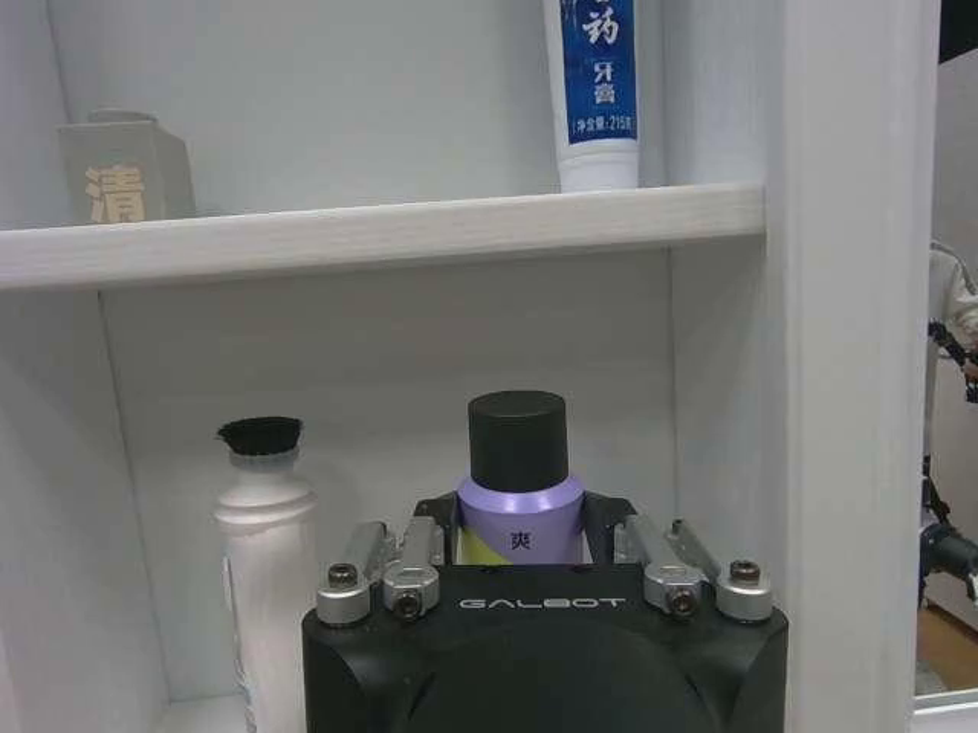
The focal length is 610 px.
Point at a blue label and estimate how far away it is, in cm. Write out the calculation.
Pixel: (599, 26)
Edge pixels: (564, 71), (634, 69)
Apparent size = sqrt((634 - 564)**2 + (71 - 69)**2) = 70 px
Actual size ~ 2.7 cm
Depth = focal length * actual size / apparent size = 610 * 2.7 / 70 = 23.5 cm
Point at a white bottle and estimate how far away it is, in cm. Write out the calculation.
Pixel: (266, 512)
Edge pixels: (224, 577), (318, 573)
Apparent size = sqrt((318 - 224)**2 + (577 - 573)**2) = 94 px
Actual size ~ 3.5 cm
Depth = focal length * actual size / apparent size = 610 * 3.5 / 94 = 22.7 cm
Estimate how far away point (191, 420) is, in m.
0.287
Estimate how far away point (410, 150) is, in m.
0.276
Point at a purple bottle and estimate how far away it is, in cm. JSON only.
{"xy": [521, 500], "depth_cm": 20.5}
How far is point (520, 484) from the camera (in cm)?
20.5
